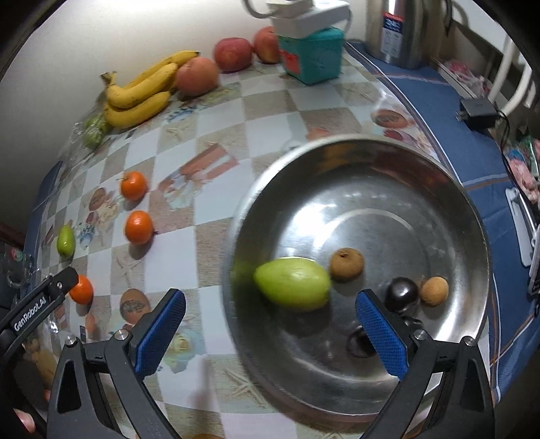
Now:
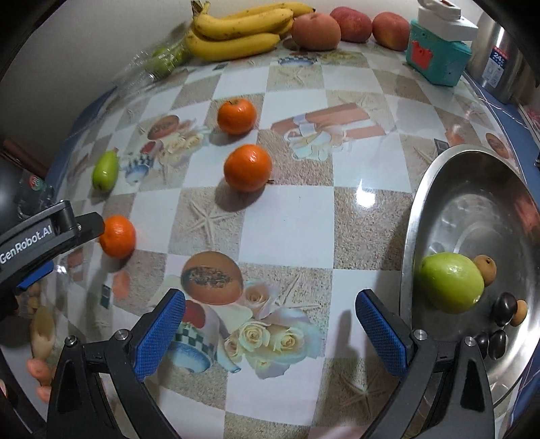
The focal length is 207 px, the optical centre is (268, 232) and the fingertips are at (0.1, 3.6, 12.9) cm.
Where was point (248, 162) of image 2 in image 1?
[134, 225]
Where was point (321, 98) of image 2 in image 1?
[192, 148]
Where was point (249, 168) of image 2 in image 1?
[135, 229]
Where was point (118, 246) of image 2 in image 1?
[83, 296]
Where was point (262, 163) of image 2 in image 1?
[143, 223]
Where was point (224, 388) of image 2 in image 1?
[157, 384]
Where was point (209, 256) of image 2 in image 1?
[131, 292]
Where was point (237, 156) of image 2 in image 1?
[128, 222]
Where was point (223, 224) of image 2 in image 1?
[135, 269]
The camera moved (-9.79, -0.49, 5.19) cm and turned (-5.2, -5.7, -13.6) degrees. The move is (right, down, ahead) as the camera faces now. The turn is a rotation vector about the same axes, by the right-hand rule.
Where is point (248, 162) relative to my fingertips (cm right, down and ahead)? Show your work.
Same point in image 1: (134, 225)
Lens distortion: too large to triangulate
Estimated depth ≈ 13.5 cm
Right of the camera ≈ -1.4 cm
Down from the camera ≈ -4.7 cm
Offset = (right, down, depth) - fingertips = (-1.4, -4.7, 13.5) - (0.1, 3.6, 12.9) = (-1.5, -8.3, 0.6) cm
Is that point where the fingertips would close? no
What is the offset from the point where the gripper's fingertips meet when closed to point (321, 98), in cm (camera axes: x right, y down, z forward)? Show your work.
Same point in image 1: (192, 148)
Lens distortion: too large to triangulate
Estimated depth ≈ 17.7 cm
Right of the camera ≈ 5.5 cm
Down from the camera ≈ -13.8 cm
Offset = (right, down, depth) - fingertips = (5.5, -13.8, 17.7) - (0.1, 3.6, 12.9) = (5.4, -17.4, 4.8) cm
Is that point where the fingertips would close? no
